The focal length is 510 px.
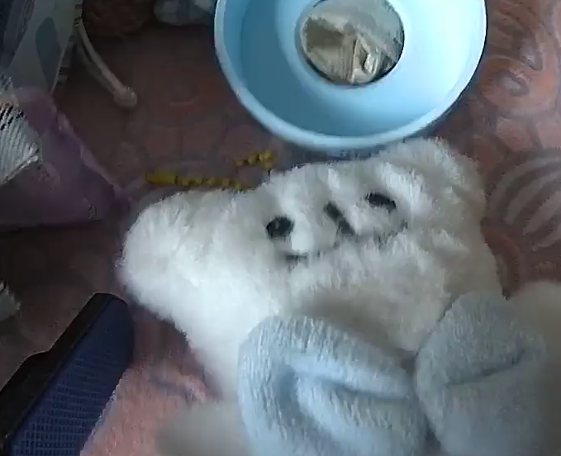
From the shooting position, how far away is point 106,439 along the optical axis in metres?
0.116

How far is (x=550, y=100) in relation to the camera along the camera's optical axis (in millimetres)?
146

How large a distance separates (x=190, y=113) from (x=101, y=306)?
75 millimetres

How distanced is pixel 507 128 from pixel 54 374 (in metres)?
0.138

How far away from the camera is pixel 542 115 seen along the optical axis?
0.144 metres

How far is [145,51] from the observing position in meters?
0.172

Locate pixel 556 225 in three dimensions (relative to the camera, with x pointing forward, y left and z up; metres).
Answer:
(0.128, -0.077, -0.001)

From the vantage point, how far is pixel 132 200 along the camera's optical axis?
0.476 feet

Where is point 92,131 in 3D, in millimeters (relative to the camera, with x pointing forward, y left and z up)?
(160, 63, 30)

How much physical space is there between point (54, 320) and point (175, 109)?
0.075 m

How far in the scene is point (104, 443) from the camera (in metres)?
0.115

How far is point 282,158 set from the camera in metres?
0.147

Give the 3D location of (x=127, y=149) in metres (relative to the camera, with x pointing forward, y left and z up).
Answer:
(0.155, 0.049, 0.024)

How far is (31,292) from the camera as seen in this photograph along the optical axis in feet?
0.440

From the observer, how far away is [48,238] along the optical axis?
0.141m
